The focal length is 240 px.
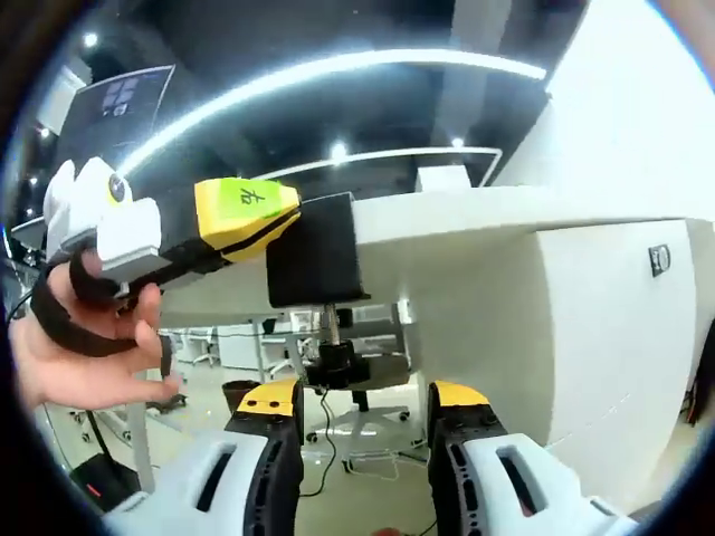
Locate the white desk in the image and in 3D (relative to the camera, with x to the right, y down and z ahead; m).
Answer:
[480,212], at (0.060, -0.030, 0.112)

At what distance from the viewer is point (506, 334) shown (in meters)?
0.162

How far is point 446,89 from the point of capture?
200.4 centimetres

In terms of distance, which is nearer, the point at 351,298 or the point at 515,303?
the point at 351,298

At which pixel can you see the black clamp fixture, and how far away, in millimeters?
[313, 262], 111 millimeters

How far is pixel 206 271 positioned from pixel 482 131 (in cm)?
364.7

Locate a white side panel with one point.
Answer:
(609, 335)

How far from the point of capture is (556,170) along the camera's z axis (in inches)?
71.68

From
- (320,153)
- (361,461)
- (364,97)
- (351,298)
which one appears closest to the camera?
(351,298)

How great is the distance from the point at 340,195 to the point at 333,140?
10.240 feet

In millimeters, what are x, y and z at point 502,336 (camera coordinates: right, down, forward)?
(113, 57, 170)

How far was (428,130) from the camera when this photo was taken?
2684mm

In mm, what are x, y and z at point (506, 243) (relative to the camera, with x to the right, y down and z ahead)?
(97, -18, 144)

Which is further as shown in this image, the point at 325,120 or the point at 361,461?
the point at 325,120

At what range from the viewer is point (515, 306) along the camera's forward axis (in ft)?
0.481

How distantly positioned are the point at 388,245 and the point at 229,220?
0.077 meters

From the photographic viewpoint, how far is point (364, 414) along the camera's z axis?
39.57 inches

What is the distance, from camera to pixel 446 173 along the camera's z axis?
3117 mm

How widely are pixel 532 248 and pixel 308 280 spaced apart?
0.433ft

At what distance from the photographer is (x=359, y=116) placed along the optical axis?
2.394 metres
